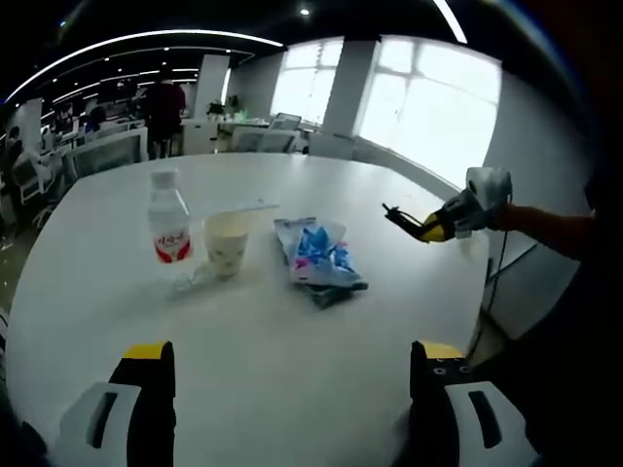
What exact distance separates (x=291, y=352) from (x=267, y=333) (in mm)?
43

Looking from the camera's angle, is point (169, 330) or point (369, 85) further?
point (369, 85)

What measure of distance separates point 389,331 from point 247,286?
0.787 feet

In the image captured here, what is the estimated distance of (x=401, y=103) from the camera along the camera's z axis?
6.589 feet

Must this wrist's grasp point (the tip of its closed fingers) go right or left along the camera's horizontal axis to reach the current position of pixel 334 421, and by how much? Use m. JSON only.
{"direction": "right", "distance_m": 0.040}

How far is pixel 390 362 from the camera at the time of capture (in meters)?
0.249

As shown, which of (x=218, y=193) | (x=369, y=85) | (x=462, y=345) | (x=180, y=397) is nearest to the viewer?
(x=180, y=397)

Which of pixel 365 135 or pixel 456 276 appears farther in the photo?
pixel 365 135

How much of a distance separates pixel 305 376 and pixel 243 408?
88mm

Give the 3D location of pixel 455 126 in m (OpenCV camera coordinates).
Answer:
(1.739, -1.369, 1.579)

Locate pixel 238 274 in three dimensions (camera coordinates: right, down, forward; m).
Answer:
(-0.107, 0.047, 0.331)

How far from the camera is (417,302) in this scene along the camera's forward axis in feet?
1.148

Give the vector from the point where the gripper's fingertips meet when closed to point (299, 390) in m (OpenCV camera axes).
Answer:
(-0.002, 0.124, 0.082)

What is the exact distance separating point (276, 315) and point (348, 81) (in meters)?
3.380

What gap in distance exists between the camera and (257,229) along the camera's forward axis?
435mm

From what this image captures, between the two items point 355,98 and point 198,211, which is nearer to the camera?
point 198,211

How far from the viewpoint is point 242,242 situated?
29.5 centimetres

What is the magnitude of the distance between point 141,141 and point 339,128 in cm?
285.7

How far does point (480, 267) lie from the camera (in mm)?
508

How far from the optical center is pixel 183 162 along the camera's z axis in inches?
27.65

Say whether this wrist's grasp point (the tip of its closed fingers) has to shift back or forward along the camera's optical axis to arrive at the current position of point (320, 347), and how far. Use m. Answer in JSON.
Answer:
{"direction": "forward", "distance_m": 0.134}

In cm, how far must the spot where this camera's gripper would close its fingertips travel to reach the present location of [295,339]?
15.8

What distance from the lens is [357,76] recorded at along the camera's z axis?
7.169 ft

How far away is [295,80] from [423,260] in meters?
4.371

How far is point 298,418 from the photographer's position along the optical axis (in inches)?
6.97

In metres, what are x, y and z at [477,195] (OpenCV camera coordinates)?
(0.285, -0.084, 0.240)

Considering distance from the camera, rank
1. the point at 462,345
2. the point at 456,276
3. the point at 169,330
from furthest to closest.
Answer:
the point at 456,276 > the point at 462,345 > the point at 169,330
